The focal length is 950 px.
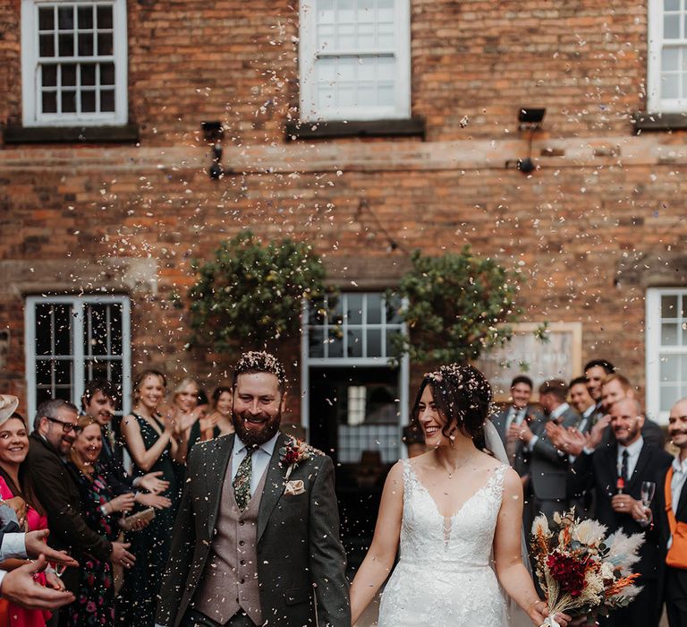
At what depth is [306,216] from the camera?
9523mm

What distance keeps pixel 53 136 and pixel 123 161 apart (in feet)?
2.50

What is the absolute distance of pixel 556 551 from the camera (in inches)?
147

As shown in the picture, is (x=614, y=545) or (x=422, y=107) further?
(x=422, y=107)

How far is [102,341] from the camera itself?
388 inches

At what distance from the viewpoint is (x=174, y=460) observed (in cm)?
686

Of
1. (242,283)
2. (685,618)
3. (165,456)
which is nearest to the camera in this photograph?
(685,618)

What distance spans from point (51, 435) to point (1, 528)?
1867 mm

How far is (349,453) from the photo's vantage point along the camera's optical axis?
1402cm

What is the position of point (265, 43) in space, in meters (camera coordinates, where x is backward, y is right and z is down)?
(-9.57, -0.79, -2.71)

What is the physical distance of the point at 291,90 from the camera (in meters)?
9.59

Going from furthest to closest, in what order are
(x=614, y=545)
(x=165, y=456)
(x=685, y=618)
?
1. (x=165, y=456)
2. (x=685, y=618)
3. (x=614, y=545)

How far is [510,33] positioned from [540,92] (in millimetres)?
661

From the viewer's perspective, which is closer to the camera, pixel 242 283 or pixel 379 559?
pixel 379 559

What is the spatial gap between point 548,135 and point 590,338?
2048mm

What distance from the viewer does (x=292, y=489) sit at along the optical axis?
12.2ft

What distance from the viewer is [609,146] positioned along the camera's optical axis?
30.9ft

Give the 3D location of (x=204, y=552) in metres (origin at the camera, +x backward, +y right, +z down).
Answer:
(-3.62, -0.53, 0.91)

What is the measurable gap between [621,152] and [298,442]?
21.8 ft

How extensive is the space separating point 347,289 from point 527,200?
1997mm

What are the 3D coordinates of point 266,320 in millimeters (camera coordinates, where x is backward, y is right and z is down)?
(-8719, -709, 61)

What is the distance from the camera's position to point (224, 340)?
9.01 metres

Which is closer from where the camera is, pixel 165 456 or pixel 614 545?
pixel 614 545
